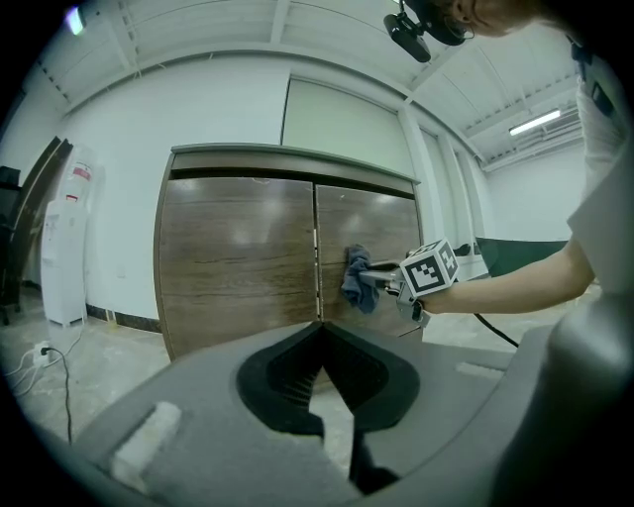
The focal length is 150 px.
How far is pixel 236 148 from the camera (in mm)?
297

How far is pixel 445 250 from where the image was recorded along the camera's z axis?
0.649ft

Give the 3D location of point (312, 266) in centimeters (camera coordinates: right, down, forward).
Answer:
(-1.3, 3.9, 34.4)

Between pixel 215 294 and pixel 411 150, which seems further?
pixel 411 150

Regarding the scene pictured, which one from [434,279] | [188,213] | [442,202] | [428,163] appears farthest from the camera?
[442,202]

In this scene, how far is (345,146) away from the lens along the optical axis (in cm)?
119.6

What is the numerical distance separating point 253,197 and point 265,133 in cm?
90.7

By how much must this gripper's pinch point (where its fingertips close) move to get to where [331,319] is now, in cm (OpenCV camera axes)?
(2.5, 11.7, 23.7)

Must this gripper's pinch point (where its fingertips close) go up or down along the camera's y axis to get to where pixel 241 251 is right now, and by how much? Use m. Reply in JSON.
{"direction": "up", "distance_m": 0.052}

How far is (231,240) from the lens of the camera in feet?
0.962

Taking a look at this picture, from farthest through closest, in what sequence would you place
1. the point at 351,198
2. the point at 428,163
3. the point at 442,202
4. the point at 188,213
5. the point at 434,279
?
the point at 442,202 → the point at 428,163 → the point at 351,198 → the point at 188,213 → the point at 434,279

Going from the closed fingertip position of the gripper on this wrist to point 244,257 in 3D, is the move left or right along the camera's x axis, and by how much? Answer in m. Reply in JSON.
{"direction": "left", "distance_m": 0.165}

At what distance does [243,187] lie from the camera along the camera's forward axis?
30.6 centimetres

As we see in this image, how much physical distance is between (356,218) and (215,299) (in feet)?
1.274

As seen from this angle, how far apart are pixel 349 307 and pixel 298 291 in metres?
0.137

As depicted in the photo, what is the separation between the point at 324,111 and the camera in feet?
3.823

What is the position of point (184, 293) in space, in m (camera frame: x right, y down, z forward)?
(-0.286, 0.094, 0.252)

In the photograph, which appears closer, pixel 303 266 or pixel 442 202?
pixel 303 266

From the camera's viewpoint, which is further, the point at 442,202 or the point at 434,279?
the point at 442,202

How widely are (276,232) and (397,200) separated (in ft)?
1.270

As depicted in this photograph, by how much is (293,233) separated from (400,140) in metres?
2.044

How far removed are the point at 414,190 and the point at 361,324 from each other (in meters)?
0.485

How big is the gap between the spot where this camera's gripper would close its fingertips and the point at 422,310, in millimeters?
242

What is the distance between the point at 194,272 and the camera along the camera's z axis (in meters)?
0.263

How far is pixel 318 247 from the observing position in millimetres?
350

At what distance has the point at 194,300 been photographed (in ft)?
0.848

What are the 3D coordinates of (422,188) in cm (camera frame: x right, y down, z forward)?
(116.4, -68.8, 140.0)
